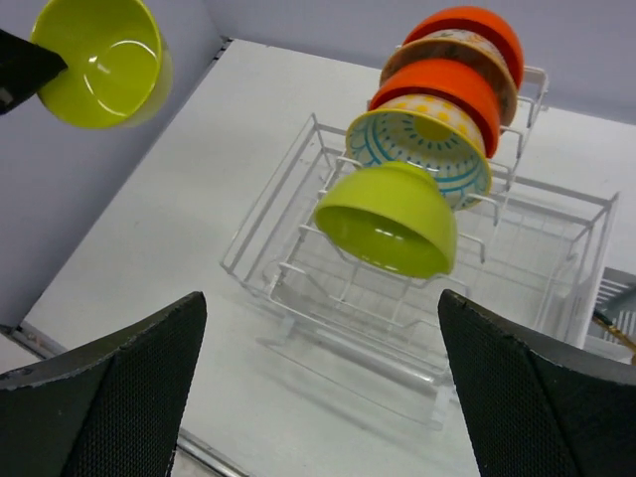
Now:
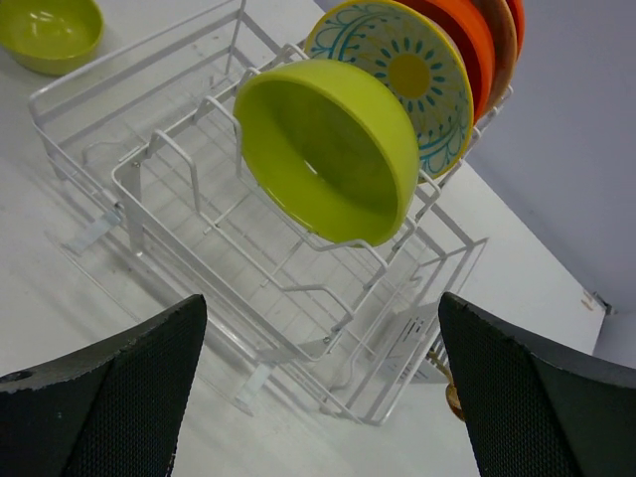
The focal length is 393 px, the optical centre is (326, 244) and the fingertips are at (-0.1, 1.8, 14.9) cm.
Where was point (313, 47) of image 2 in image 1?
[352, 151]
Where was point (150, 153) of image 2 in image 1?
[285, 273]
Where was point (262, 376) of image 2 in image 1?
[445, 394]
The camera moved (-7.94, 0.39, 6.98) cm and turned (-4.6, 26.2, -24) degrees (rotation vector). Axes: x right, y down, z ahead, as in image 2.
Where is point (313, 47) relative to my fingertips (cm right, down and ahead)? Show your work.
In image 1: (352, 151)
Lens distortion: small
Corrected for the turn = (352, 151) rotated by (4.6, -26.2, 24) degrees = (216, 92)
Disparity in x = 216 - 313 = -97 px
Pixels from centre = 216 - 326 = -110 px
Depth = (focal length * move right - pixels from centre * move ahead) / disparity = (393 * (-7.94) - (-110) * 6.98) / (-97) = (-3120.42 - (-767.8)) / (-97) = -2352.62 / (-97) = 24.3 cm
Right of the camera: about -0.8 cm
Down from the camera: about -12.4 cm
From the fingertips = (right, down, depth) - fingertips = (-0.8, -12.4, 24.3) - (-0.1, 1.8, 14.9) = (-0.7, -14.2, 9.4) cm
Between the fingers? no
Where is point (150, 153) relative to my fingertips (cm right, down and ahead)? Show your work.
In image 1: (285, 273)
Lens distortion: small
Corrected for the turn = (285, 273) rotated by (4.6, -26.2, 24) degrees = (82, 179)
Disparity in x = 82 - 150 = -68 px
Pixels from centre = 82 - 326 = -244 px
Depth = (focal length * move right - pixels from centre * move ahead) / disparity = (393 * (-7.94) - (-244) * 6.98) / (-68) = (-3120.42 - (-1703.12)) / (-68) = -1417.3 / (-68) = 20.8 cm
Right of the camera = (x - centre x) * depth / focal length = (150 - 326) * 20.8 / 393 = -9.3 cm
Down from the camera = (y - centre y) * depth / focal length = (153 - 244) * 20.8 / 393 = -4.8 cm
From the fingertips = (right, down, depth) - fingertips = (-9.3, -4.8, 20.8) - (-0.1, 1.8, 14.9) = (-9.2, -6.6, 5.9) cm
Between the fingers? no
